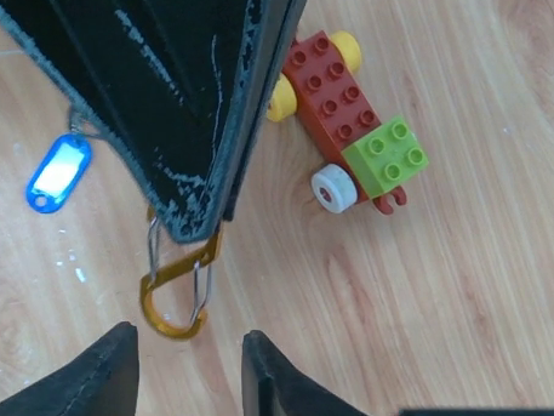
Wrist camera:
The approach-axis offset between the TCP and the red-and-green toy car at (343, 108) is 18.0 centimeters.
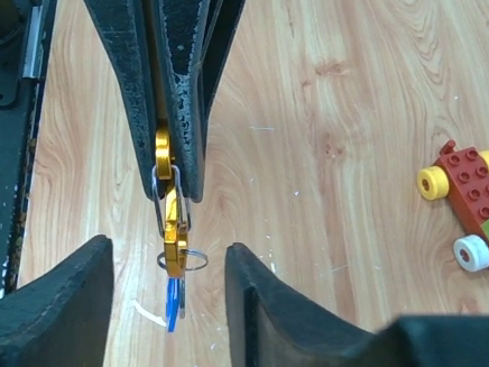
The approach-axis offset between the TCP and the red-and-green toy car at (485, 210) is 14.6 centimeters.
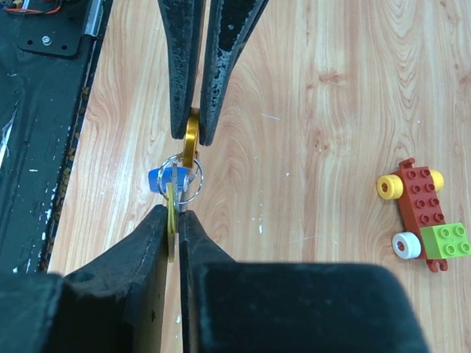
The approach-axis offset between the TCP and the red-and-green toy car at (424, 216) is 10.9 centimeters.
